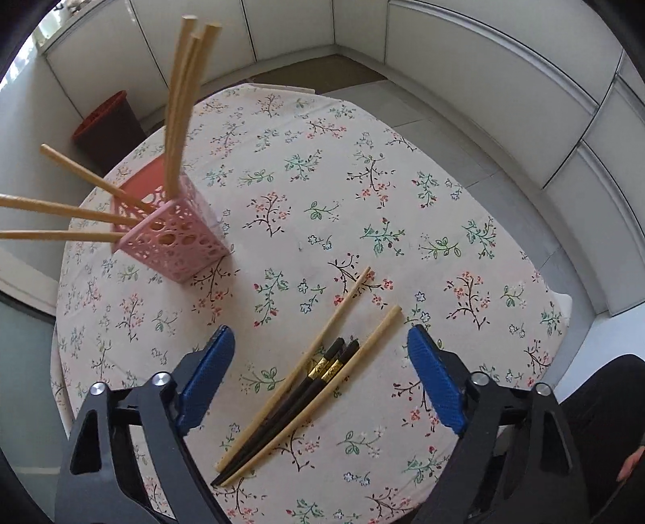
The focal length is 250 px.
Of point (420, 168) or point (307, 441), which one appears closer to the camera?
point (307, 441)

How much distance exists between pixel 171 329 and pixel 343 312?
0.171 metres

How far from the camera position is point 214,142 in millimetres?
307

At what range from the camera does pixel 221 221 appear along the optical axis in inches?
9.98

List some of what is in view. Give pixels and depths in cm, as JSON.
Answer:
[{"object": "table", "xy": [363, 181], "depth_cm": 26.0}, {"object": "pink perforated holder", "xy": [177, 241], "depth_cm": 18.0}]

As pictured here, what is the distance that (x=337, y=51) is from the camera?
0.925 meters

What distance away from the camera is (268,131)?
1.017ft

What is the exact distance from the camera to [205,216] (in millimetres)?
199

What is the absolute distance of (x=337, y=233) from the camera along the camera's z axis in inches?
9.30

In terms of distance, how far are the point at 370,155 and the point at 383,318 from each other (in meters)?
0.190

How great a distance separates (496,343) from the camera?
0.182 m

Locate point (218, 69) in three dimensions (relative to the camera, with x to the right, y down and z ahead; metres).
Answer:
(-0.451, -0.841, 0.758)

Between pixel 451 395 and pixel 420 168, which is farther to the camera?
pixel 420 168

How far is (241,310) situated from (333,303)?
83 millimetres

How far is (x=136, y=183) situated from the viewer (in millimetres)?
170

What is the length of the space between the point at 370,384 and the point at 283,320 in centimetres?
9.1

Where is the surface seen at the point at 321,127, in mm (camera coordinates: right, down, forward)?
(-2, -184, 302)

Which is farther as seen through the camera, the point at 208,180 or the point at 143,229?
the point at 208,180
